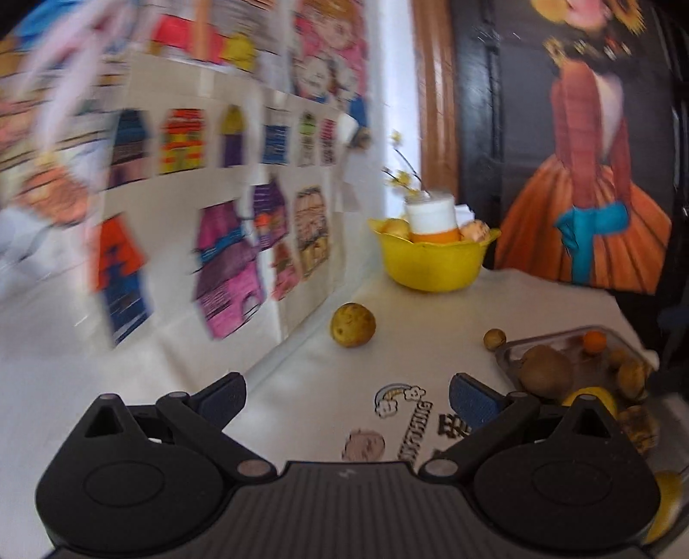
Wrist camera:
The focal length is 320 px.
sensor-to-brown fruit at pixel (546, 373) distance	25.1 cm
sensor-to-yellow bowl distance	46.8 cm
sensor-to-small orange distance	30.8 cm
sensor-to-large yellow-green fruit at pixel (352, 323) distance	35.6 cm
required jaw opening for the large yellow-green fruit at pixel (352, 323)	5.1 cm
